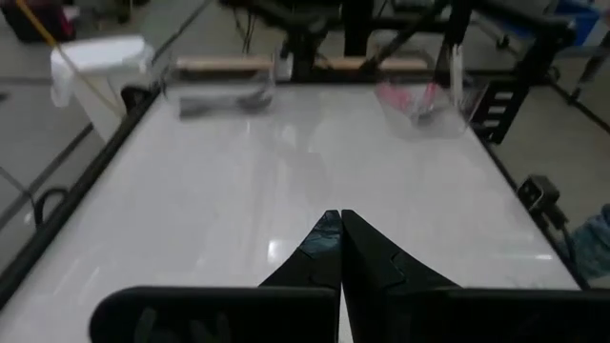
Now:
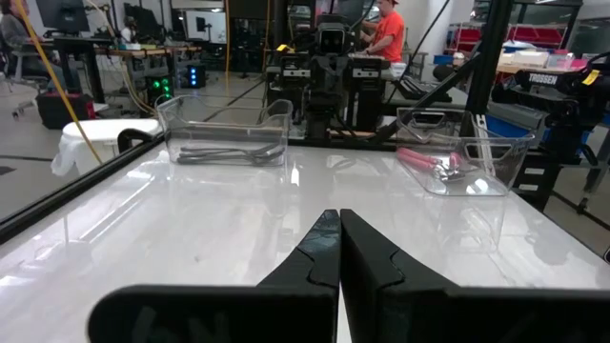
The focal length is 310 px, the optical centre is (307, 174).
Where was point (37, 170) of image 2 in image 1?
[33, 97]
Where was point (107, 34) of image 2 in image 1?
out of view
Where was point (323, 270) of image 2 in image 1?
on the gripper
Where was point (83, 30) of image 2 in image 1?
out of view
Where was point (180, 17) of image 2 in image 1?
out of view
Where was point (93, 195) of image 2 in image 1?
[121, 160]
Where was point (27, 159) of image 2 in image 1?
[17, 83]
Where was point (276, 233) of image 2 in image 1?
[271, 186]
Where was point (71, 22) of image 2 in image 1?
out of view
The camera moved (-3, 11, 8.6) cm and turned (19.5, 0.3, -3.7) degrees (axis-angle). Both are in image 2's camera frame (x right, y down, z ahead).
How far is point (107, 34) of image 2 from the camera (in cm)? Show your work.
In image 1: out of view, so can't triangulate
Estimated depth ≈ 344.0 cm
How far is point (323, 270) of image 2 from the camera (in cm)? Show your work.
In image 1: it moves with the camera, so can't triangulate
Estimated depth ≈ 6.5 cm
